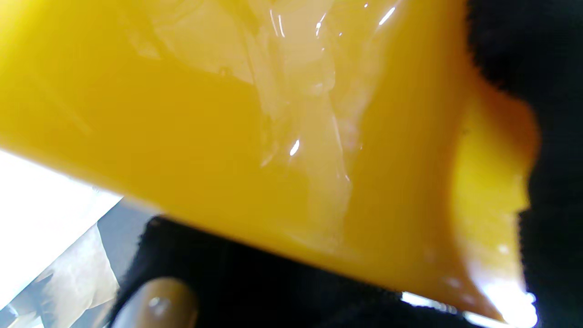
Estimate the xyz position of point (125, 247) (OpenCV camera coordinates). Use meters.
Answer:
(-0.345, 0.171, 0.515)

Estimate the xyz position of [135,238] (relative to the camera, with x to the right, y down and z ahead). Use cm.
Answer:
(-32.5, 15.4, 51.7)

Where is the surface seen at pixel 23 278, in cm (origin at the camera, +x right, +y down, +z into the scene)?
(-49.5, 21.1, 45.1)

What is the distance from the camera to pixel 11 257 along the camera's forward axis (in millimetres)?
353

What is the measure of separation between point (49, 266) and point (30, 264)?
0.286 ft

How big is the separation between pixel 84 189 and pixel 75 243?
244mm

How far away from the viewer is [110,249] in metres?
0.514

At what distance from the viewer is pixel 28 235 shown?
34.3 cm

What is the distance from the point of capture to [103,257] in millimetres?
512

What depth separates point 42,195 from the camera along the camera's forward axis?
0.980 feet

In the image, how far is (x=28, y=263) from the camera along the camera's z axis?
41.6 centimetres

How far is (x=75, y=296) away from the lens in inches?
19.87

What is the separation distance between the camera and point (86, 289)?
0.507 m

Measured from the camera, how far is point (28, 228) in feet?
1.090
